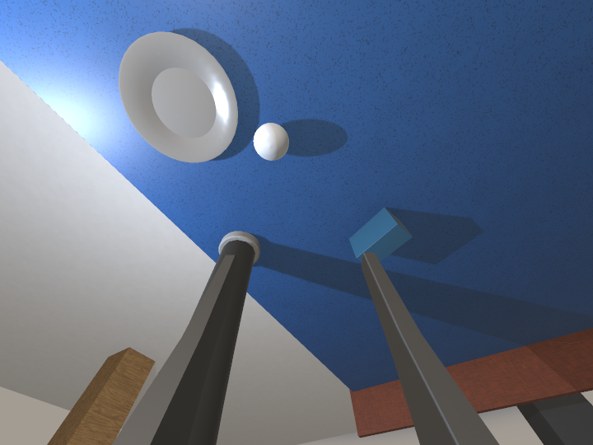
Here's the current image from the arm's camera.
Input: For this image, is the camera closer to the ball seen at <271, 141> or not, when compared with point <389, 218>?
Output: yes
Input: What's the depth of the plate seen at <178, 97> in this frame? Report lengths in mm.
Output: 337 mm
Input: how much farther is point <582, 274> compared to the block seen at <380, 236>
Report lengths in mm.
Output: 144 mm
